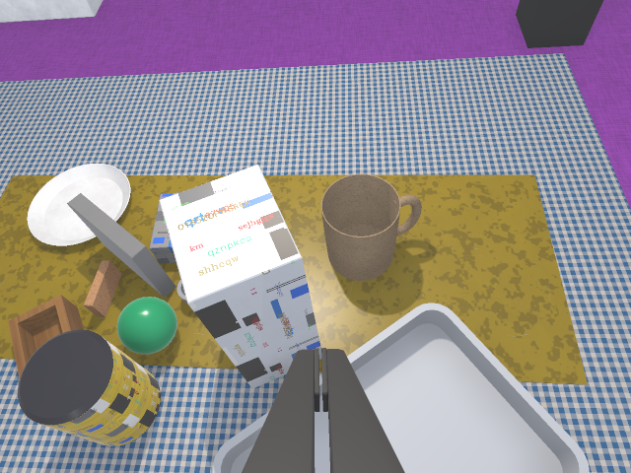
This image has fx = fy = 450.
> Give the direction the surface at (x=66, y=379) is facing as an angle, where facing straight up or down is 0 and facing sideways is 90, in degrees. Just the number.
0
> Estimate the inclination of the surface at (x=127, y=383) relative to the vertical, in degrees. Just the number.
0
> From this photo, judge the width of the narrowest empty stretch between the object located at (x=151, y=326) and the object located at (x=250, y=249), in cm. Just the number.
5
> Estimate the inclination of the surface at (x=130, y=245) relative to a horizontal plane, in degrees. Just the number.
0
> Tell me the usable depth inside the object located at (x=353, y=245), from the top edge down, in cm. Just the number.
9
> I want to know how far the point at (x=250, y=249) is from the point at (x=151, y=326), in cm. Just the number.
20
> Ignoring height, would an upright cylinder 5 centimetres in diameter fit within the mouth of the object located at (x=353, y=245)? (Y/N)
Y
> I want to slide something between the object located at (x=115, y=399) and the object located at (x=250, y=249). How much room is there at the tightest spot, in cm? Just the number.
8
